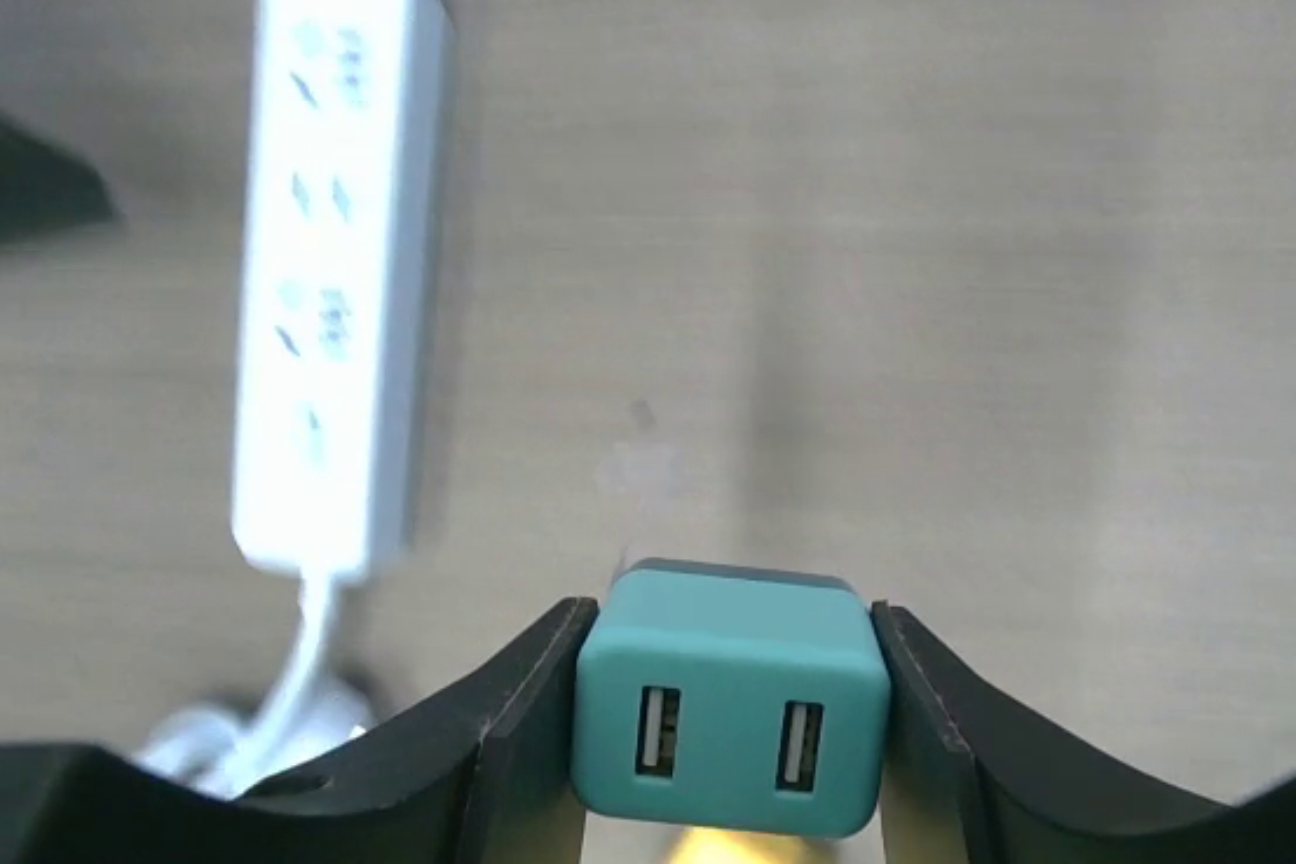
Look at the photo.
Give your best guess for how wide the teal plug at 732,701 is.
A grasp on the teal plug at 732,701 requires a jaw opening of about 3.9 centimeters.

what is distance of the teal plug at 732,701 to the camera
Relative to the camera, the teal plug at 732,701 sits at a depth of 11.2 centimeters.

